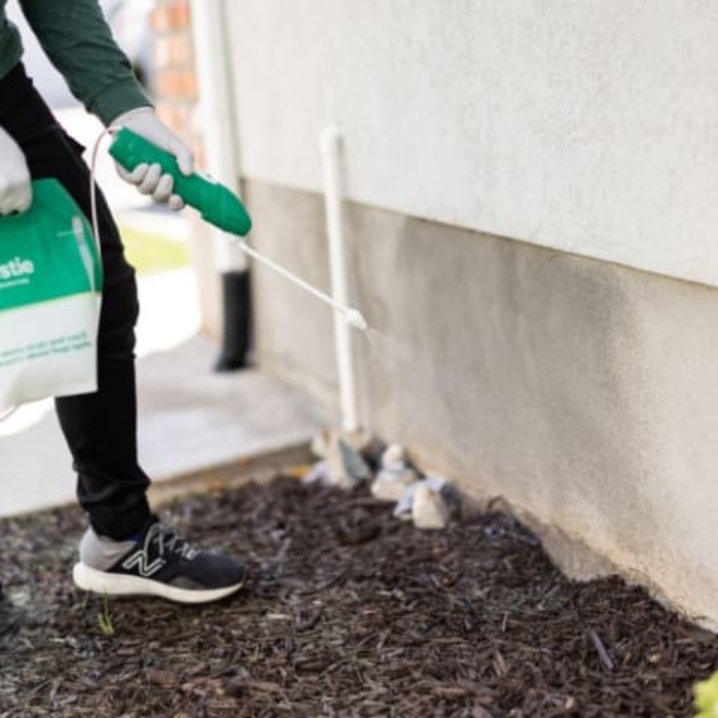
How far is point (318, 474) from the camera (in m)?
3.58
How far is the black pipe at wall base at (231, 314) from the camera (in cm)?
448.4
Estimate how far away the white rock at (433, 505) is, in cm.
316.0
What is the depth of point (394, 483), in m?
3.39
